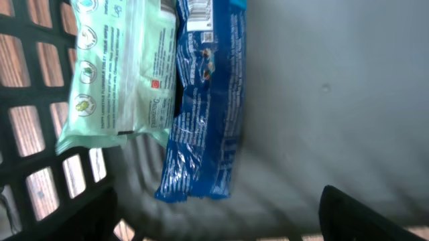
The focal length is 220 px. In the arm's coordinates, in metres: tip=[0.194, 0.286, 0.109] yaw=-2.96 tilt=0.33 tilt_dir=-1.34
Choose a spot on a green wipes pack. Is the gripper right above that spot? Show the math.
Green wipes pack: at (117, 74)
Where the gripper would land: (216, 157)
Error right in the picture: about -0.060 m
Error up in the picture: about 0.057 m
Picture right, in the arm's axes = (cos(yaw), sin(yaw)) = (cos(-2.96), sin(-2.96)) = (-0.984, -0.181)
Picture up, in the arm's axes = (-sin(yaw), cos(yaw)) = (0.181, -0.984)
Move = error right * picture right + error up * picture up = -0.060 * (-0.984, -0.181) + 0.057 * (0.181, -0.984) = (0.069, -0.045) m
Goal = tip + move = (0.194, 0.286) + (0.069, -0.045) = (0.263, 0.241) m
Distance to move = sqrt(0.069^2 + (-0.045)^2) = 0.082 m
Lined up (within 0.02 m)? 0.082 >= 0.02, so no
